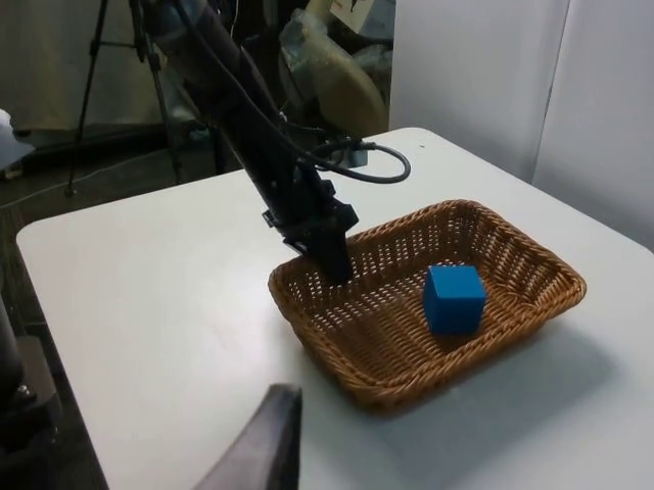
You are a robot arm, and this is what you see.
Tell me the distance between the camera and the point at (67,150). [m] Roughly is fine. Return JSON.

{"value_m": 2.7}

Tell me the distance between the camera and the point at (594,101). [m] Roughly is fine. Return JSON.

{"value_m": 0.9}

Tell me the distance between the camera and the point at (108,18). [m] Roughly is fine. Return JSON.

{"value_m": 2.4}

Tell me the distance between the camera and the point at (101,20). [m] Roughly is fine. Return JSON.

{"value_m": 2.2}

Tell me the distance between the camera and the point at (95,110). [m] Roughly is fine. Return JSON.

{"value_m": 2.6}

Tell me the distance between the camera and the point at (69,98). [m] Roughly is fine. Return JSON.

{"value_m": 2.5}

